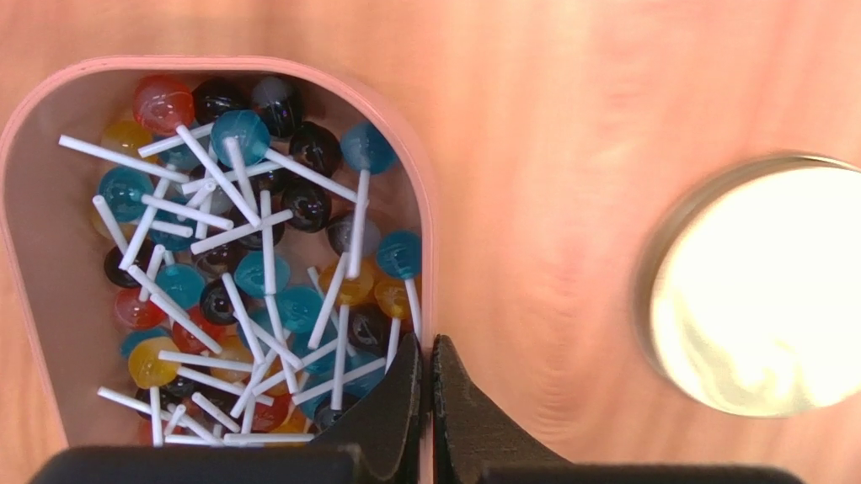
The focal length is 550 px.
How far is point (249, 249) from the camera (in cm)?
15.4
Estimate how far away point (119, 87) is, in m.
0.14
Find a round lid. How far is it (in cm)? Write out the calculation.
Location: (795, 284)
Edge pixels: (722, 410), (845, 163)
Size in the image = sqrt((845 - 722)^2 + (410 - 163)^2) = 276 px
True size: about 8.2 cm
Depth = focal length * true size / size in the image = 550 * 8.2 / 276 = 16.3 cm
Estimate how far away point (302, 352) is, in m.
0.16
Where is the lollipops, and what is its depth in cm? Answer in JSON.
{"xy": [253, 273], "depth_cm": 15.2}
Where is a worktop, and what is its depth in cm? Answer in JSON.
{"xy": [596, 77], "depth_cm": 15.5}
